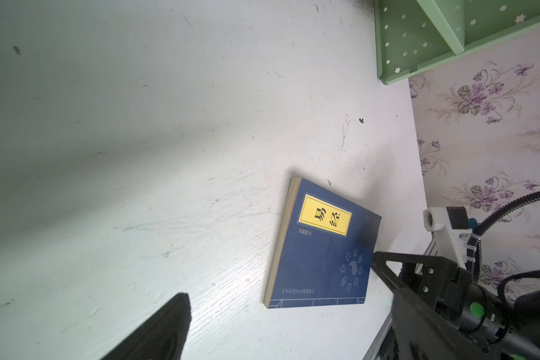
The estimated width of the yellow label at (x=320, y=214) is 3.0 centimeters.
